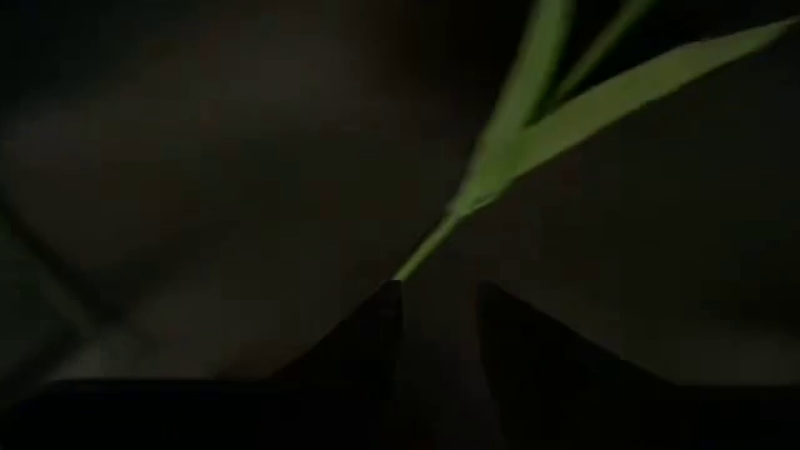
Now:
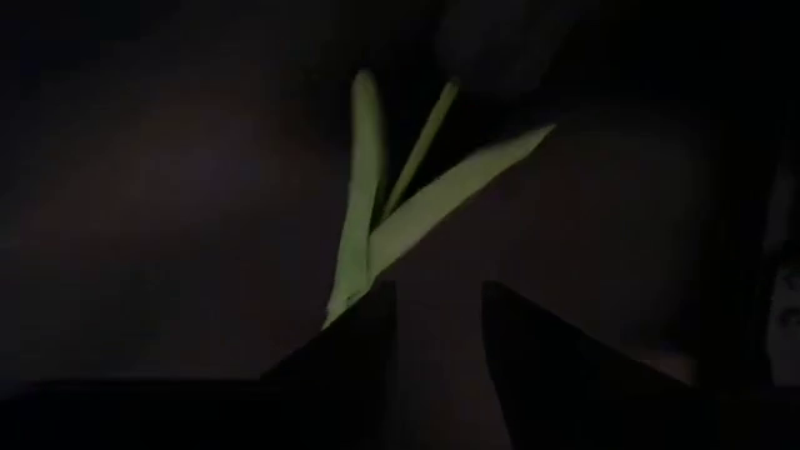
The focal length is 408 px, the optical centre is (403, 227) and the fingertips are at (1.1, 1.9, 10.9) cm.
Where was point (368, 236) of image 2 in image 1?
[521, 131]
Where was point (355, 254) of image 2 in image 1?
[503, 148]
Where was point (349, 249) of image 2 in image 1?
[497, 141]
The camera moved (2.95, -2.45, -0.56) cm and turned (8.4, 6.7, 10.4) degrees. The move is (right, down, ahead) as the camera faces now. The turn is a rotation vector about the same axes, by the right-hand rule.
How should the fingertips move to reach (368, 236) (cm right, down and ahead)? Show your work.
In image 1: (521, 131)
Lens distortion: small
Corrected for the turn = (521, 131) rotated by (-8.4, -6.7, -10.4) degrees = (456, 179)
Disparity in x = 456 - 368 = 88 px
Pixels from centre = 456 - 403 = 53 px
Depth = (focal length × move right - pixels from centre × move ahead) / disparity = (408 × 2.95 - 53 × (-0.56)) / 88 = (1203.6 - (-29.68)) / 88 = 1233.28 / 88 = 14.0 cm
Right of the camera = (x - centre x) × depth / focal length = (368 - 403) × 14.0 / 408 = -1.2 cm
Down from the camera = (y - centre y) × depth / focal length = (236 - 227) × 14.0 / 408 = 0.3 cm
Offset = (right, down, depth) - fingertips = (-1.2, 0.3, 14.0) - (1.1, 1.9, 10.9) = (-2.3, -1.6, 3.1) cm
Between the fingers? no
